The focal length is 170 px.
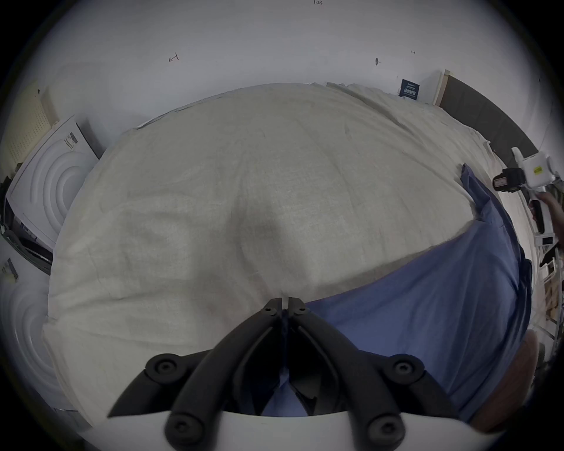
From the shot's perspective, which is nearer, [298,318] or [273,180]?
[298,318]

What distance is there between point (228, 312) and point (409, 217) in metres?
0.239

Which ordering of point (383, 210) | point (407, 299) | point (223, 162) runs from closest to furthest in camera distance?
1. point (407, 299)
2. point (383, 210)
3. point (223, 162)

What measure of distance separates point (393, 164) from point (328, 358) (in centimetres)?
29.4

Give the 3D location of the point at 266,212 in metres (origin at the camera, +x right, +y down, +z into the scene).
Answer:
(-0.018, -0.015, 0.188)

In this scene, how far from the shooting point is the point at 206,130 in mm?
321

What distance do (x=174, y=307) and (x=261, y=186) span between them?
0.573ft

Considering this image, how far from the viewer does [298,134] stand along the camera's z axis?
279mm

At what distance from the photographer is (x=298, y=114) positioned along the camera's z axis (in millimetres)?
333

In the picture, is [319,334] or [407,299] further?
[407,299]

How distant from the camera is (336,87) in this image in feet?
1.669

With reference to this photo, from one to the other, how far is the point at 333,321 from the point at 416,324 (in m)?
0.091

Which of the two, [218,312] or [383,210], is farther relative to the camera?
[383,210]

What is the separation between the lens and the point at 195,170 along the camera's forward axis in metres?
0.239

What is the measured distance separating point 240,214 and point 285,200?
0.055m

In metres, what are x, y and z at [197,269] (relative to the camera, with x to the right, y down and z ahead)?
(-0.087, 0.045, 0.154)

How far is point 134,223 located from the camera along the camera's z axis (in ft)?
0.620

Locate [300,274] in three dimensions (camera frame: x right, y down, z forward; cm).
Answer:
(1.7, 4.6, 15.1)

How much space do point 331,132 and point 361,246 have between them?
0.775 ft

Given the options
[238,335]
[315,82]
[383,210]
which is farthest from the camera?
[315,82]

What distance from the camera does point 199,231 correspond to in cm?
17.8

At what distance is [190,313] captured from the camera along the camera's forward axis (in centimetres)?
13.1

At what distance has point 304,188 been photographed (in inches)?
8.12
